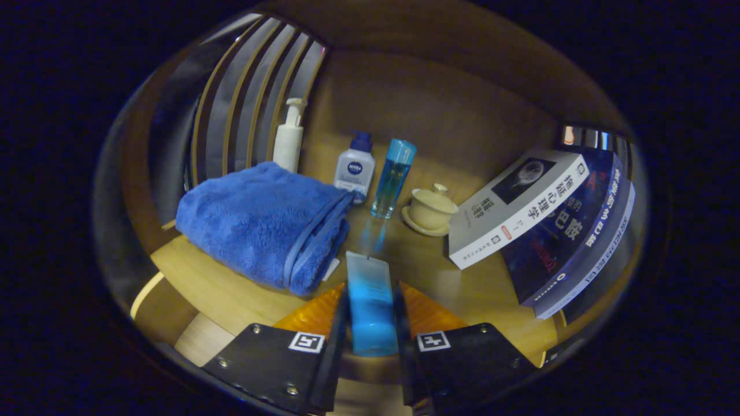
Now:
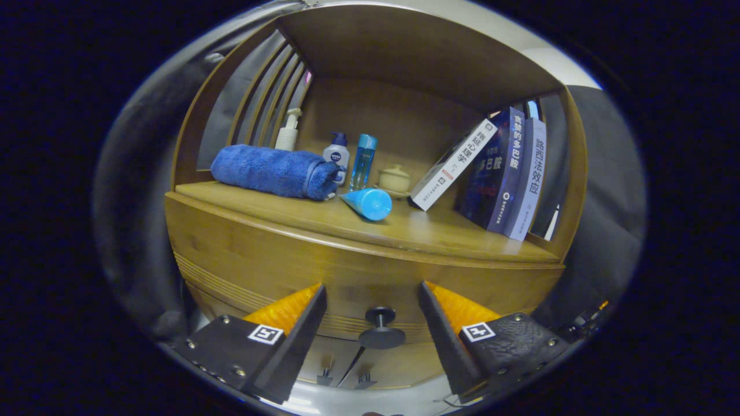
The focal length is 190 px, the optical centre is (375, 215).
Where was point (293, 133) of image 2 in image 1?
[295, 133]
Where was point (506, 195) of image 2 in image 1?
[561, 276]
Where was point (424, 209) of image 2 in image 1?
[460, 268]
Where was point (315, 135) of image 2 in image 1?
[332, 128]
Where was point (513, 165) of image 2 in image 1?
[589, 243]
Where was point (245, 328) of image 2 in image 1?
on the gripper
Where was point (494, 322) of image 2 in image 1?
on the gripper
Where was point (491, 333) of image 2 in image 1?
on the gripper
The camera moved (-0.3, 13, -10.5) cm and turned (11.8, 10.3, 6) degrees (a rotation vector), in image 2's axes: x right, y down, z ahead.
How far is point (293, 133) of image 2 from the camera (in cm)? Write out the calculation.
Same point in image 1: (295, 133)
Lens distortion: too large to triangulate
Depth ≈ 35.1 cm
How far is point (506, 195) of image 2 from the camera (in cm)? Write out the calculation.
Same point in image 1: (561, 276)
Lens distortion: too large to triangulate
Depth ≈ 25.6 cm
